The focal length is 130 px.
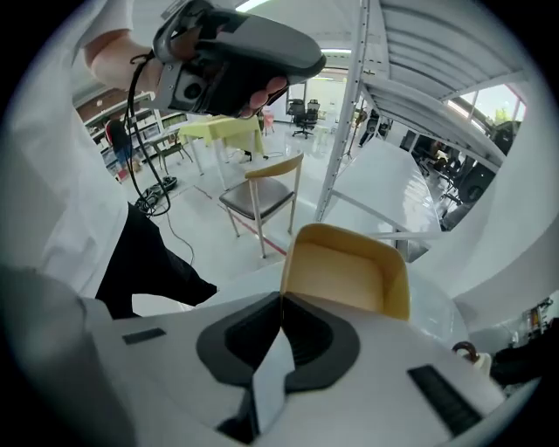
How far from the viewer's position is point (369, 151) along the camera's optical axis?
88.8cm

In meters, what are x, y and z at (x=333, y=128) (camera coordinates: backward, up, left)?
(-2.926, 2.575, -1.380)

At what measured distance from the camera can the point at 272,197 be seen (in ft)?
2.487

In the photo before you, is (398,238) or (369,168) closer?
(398,238)

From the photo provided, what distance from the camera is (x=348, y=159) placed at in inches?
83.54

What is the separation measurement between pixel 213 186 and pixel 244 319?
1.687 meters

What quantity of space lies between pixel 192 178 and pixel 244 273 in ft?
4.992

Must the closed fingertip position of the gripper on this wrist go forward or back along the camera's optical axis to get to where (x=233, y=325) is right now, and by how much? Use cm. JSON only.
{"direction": "back", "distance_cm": 5.2}

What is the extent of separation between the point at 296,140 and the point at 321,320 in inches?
126.88

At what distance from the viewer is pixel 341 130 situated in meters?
0.322

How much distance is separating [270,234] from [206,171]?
1409 millimetres

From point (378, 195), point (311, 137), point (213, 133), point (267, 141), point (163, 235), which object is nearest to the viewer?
point (378, 195)

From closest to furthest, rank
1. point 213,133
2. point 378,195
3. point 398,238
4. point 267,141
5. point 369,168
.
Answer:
point 398,238
point 378,195
point 369,168
point 213,133
point 267,141

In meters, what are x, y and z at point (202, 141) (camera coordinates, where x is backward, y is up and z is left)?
(-2.512, 1.952, 1.856)

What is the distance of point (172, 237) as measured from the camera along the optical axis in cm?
100.3

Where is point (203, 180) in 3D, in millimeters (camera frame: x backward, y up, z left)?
(-1530, 588, 1027)

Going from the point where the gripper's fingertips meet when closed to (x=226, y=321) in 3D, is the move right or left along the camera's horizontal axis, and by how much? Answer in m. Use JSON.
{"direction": "left", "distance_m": 0.022}

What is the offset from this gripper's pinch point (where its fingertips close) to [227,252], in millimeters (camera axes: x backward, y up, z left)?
(-866, -163, 413)

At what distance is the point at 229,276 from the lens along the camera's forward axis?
871 mm

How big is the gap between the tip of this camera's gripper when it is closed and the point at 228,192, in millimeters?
772

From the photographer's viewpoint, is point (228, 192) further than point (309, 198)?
No

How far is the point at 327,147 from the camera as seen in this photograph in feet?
8.193

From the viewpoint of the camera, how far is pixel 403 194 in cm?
54.5

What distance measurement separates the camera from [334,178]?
0.467m

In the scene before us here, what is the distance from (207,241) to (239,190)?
55.7 centimetres

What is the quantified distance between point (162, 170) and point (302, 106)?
3.489m
